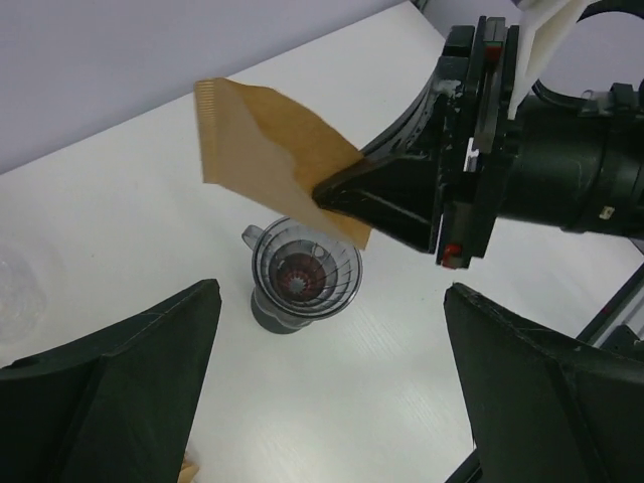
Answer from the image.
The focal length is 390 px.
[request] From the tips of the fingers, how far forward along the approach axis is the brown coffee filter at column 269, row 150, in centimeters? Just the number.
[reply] 9
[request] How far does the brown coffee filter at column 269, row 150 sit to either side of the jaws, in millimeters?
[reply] 32 to the left
